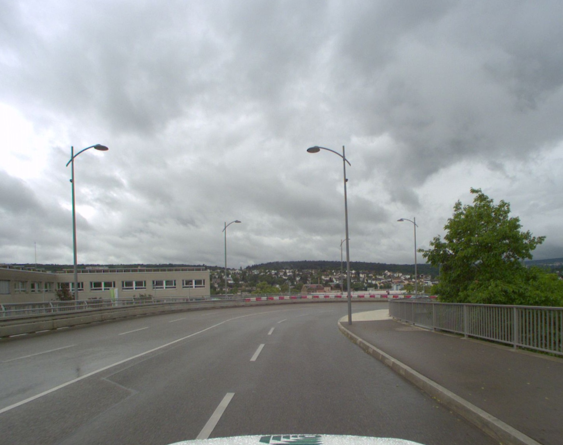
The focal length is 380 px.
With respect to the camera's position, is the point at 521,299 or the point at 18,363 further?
the point at 521,299

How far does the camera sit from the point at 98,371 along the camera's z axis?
7319 mm

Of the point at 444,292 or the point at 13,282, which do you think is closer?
the point at 444,292

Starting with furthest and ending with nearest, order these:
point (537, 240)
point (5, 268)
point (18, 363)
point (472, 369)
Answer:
point (5, 268), point (537, 240), point (18, 363), point (472, 369)

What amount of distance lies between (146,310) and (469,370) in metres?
22.7

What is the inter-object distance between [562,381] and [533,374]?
529mm

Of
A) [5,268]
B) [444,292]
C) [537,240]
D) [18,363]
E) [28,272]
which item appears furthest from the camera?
[28,272]

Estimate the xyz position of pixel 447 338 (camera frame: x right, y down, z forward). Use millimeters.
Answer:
(4863, 3330, 10602)

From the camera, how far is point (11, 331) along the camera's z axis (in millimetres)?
13300

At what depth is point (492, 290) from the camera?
11.4 m

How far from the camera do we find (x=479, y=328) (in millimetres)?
9904

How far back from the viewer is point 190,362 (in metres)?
8.19

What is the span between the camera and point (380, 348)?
9.31 m

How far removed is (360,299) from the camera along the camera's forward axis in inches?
2055

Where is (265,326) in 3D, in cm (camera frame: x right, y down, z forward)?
(-75, 503, 1809)

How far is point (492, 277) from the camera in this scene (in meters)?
14.3

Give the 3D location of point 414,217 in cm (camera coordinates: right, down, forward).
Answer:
(1270, -35, 3644)

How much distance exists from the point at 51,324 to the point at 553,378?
17189 millimetres

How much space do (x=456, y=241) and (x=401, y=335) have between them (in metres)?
3.98

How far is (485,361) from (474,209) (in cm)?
776

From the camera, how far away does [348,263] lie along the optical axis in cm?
1825

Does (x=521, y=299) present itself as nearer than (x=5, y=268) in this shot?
Yes

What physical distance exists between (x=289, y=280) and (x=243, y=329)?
118 ft
